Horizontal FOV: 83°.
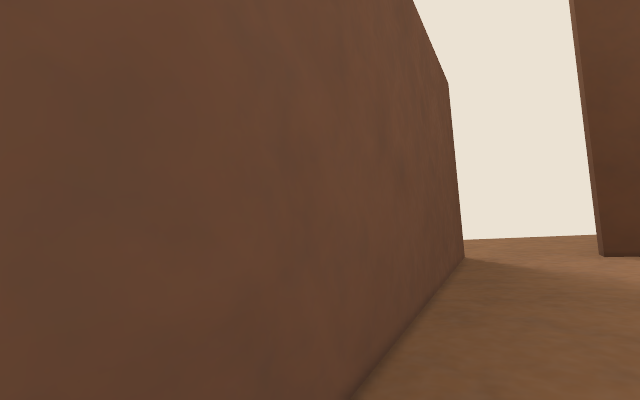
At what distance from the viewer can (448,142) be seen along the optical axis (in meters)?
2.549

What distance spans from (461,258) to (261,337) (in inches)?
95.11

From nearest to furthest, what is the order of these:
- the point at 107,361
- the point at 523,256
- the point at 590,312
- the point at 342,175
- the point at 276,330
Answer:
the point at 107,361 → the point at 276,330 → the point at 342,175 → the point at 590,312 → the point at 523,256

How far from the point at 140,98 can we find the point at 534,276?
2000 millimetres

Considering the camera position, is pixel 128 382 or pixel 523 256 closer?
pixel 128 382

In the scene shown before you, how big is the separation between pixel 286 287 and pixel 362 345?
0.338 meters

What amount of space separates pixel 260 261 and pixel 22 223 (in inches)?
10.88

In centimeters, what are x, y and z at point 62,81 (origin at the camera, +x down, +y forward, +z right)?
(-9.3, 28.2, -20.1)

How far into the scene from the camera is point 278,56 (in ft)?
1.895

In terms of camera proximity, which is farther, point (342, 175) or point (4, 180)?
point (342, 175)

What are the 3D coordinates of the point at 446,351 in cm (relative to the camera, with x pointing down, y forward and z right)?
(38.1, 90.7, 31.8)

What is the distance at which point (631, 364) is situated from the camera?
763mm

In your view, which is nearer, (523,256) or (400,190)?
(400,190)

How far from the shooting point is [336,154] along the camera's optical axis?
75.0cm

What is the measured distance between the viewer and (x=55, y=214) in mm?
269

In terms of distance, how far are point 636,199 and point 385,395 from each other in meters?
2.436

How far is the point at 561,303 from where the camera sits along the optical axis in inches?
50.42

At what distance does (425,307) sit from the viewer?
1358mm

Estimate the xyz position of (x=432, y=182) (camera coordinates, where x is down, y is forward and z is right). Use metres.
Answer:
(-0.087, 1.788, 0.558)

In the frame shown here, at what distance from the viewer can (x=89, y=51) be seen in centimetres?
30.3

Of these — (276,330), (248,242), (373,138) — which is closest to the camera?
(248,242)

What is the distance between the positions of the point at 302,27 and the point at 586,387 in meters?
0.859

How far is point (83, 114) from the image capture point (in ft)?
0.965
